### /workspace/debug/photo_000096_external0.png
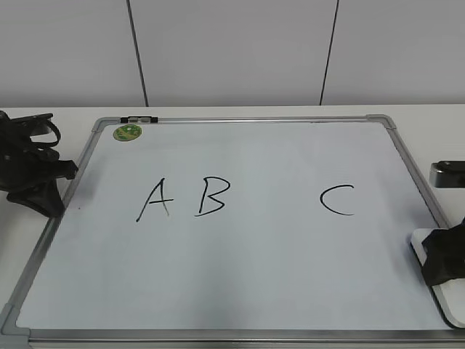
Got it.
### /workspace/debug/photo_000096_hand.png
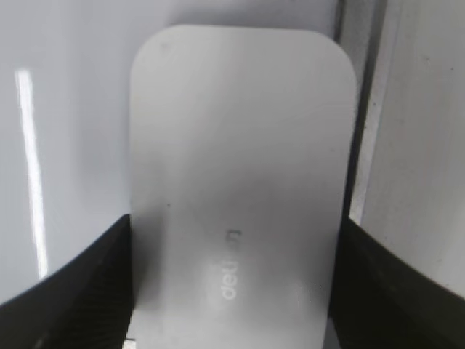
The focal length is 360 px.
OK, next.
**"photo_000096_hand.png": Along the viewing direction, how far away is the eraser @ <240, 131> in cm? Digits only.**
9.8

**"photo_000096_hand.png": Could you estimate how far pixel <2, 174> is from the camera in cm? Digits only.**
15.2

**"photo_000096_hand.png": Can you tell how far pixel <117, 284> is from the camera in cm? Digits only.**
9.1

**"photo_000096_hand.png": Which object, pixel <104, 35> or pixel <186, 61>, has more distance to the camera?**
pixel <104, 35>

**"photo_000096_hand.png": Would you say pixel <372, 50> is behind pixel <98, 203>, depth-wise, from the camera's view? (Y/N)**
N

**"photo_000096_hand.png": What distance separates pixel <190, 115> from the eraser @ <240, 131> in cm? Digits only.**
1.4

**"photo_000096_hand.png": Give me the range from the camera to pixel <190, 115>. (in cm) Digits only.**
9.7

